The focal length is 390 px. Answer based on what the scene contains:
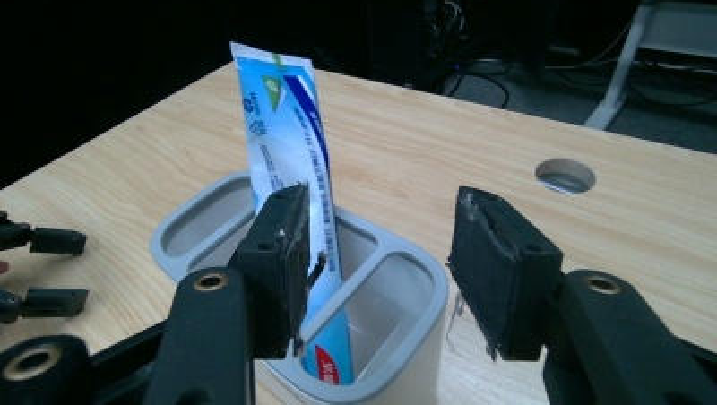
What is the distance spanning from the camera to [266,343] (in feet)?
0.262

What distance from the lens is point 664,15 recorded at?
1272 mm

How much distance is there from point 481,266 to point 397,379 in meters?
0.068

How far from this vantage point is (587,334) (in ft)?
0.201

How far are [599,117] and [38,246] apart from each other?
1.643 metres

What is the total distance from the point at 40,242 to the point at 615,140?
54.5cm

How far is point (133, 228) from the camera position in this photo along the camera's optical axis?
14.88 inches

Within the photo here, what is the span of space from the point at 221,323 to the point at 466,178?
0.339 metres

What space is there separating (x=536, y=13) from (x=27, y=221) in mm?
1588

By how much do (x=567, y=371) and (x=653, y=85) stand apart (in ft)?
6.645

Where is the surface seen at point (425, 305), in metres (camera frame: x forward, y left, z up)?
(0.179, -0.031, -0.047)

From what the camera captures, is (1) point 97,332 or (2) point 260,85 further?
(1) point 97,332

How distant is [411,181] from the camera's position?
379mm

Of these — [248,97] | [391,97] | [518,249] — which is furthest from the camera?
[391,97]

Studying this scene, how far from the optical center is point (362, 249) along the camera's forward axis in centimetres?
19.0

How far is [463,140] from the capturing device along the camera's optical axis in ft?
1.367

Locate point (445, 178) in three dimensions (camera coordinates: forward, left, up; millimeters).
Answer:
(376, -83, 23)

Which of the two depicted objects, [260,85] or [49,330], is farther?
[49,330]

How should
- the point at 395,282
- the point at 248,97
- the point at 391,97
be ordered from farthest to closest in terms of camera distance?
the point at 391,97, the point at 395,282, the point at 248,97

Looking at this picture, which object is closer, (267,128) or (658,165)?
(267,128)

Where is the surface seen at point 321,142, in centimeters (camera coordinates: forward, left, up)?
(18.1, 1.7, 2.8)

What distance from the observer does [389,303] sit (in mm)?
201

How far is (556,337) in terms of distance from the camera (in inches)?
2.86
